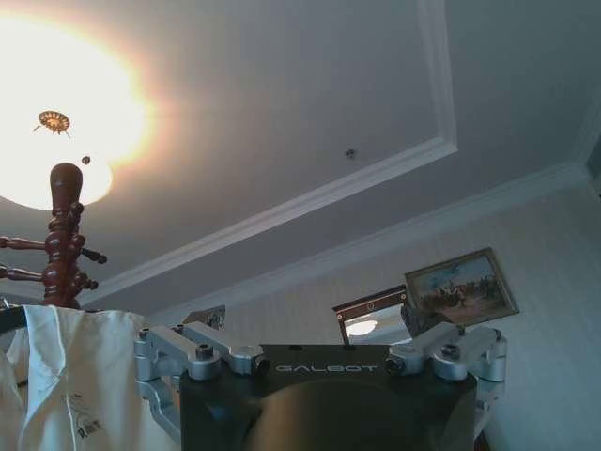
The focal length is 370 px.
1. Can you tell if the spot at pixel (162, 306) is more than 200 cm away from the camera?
yes
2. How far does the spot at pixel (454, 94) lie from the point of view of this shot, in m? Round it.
roughly 2.23 m
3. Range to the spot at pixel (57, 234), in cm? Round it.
roughly 98 cm
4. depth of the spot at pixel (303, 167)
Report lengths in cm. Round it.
roughly 278 cm
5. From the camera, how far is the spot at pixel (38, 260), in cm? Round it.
roughly 319 cm
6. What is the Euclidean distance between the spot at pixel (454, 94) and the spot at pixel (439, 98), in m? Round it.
roughly 0.14 m
